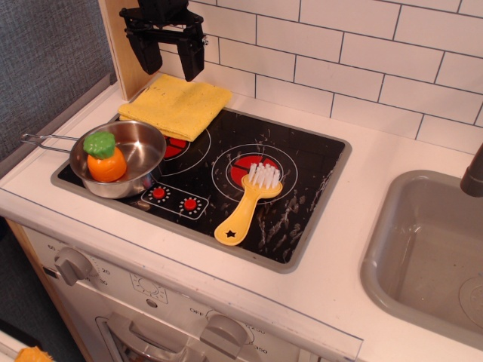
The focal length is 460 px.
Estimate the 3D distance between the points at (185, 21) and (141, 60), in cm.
8.3
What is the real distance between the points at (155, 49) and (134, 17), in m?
0.048
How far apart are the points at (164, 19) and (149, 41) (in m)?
0.044
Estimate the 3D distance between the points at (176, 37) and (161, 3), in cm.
3.6
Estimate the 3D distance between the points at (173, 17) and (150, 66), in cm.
7.5
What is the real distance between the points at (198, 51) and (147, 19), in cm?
6.0
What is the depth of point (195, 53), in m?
0.464
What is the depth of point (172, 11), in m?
0.458
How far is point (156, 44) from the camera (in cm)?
51.0
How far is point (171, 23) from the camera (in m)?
0.448
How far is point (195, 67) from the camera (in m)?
0.485
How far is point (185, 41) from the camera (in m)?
0.449
